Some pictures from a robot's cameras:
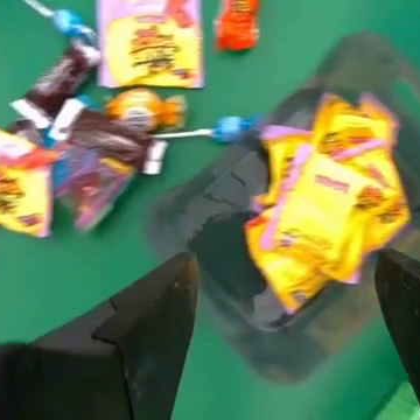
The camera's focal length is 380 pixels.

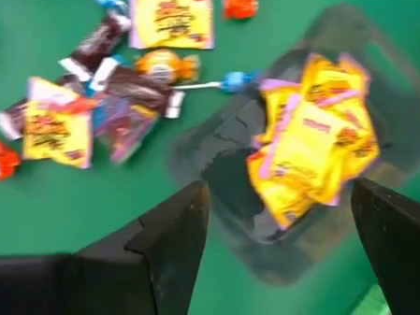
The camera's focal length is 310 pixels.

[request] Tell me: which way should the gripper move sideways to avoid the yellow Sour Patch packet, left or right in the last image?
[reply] right
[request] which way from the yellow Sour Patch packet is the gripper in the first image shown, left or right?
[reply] right
